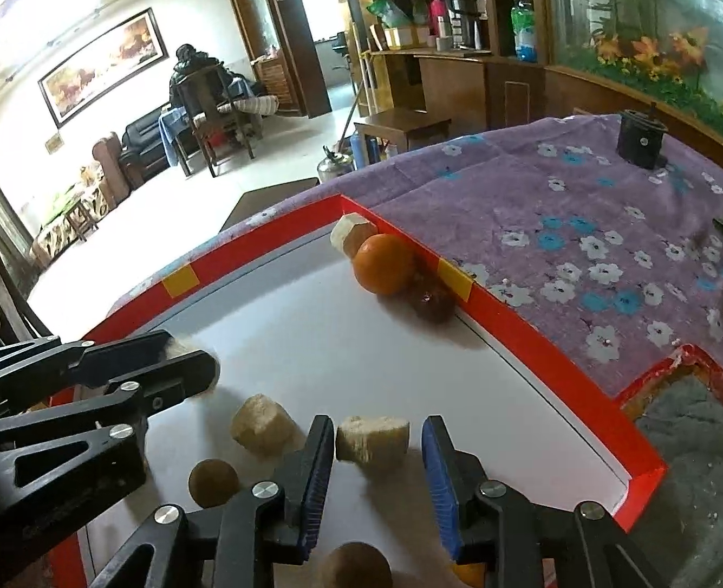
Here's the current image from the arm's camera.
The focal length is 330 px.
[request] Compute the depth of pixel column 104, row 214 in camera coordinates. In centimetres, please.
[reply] approx. 313.1 centimetres
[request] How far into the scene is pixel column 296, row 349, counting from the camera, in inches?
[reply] approx. 6.9 inches
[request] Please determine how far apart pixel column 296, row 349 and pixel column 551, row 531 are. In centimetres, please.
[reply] approx. 14.7 centimetres
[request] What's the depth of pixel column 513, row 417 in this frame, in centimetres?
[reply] approx. 12.6 centimetres
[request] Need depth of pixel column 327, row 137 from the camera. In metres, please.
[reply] approx. 2.639 metres
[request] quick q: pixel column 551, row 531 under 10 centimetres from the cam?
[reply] yes
